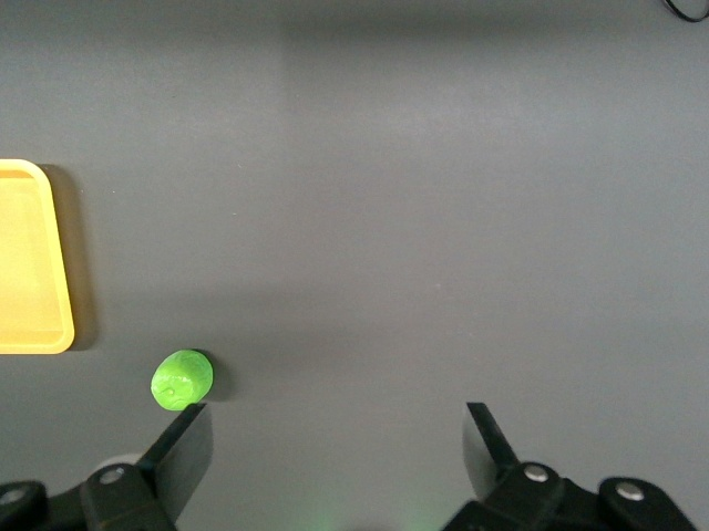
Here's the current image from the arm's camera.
How far is the apple at pixel (182, 381) from me, looking through this camera (millimetres)?
Answer:
566 millimetres.
Need the closer of the spot at (355, 205) and the spot at (83, 466) to the camera.
Answer:
The spot at (355, 205).
From this vantage point, how far off is the spot at (474, 107) (millimetres)?
Answer:
539 millimetres.
